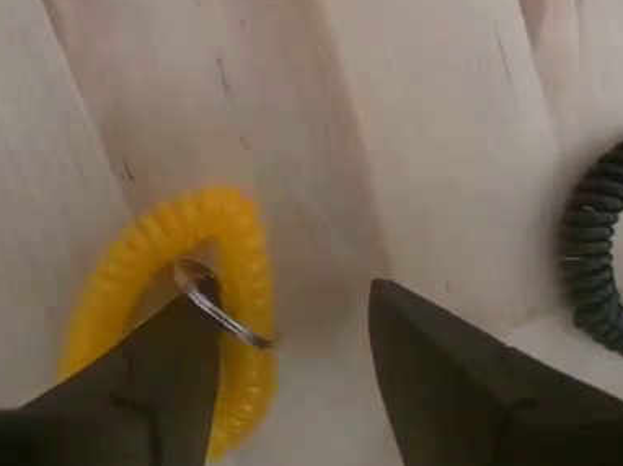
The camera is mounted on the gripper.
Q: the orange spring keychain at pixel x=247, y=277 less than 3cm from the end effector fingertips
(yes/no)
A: Yes
